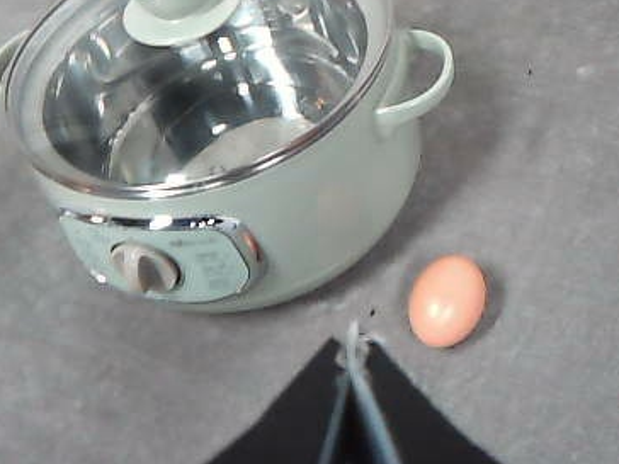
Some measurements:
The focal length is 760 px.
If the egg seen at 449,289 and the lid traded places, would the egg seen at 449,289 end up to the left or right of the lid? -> left
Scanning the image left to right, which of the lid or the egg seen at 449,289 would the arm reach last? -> the egg
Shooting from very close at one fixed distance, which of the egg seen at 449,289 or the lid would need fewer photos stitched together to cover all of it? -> the egg
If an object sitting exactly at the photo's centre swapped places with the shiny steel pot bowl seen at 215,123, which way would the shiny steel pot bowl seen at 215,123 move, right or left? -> right
